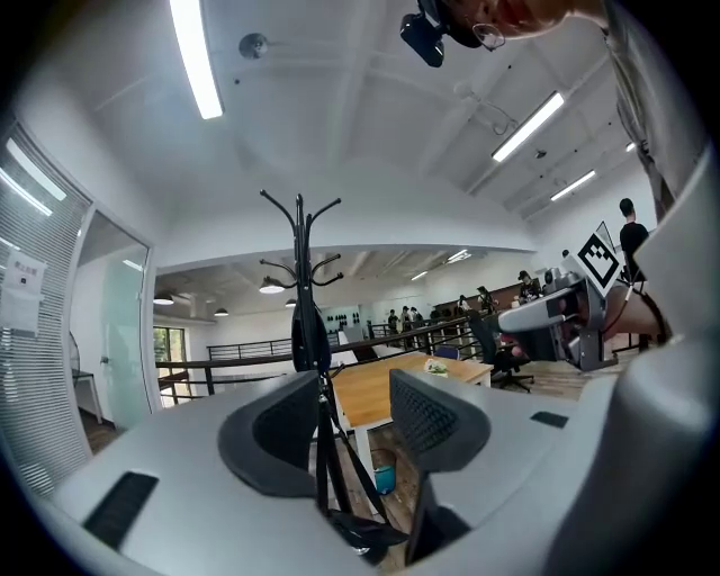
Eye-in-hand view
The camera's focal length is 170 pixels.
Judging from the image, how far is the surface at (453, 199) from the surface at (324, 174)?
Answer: 244 centimetres.
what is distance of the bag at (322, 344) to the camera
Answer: 58 centimetres.
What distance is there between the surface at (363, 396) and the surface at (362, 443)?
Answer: 31 centimetres.
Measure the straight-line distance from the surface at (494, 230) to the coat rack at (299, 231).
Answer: 412 centimetres.
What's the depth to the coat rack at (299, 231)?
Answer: 59 centimetres.
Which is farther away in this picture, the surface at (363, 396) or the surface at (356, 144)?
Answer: The surface at (356, 144).
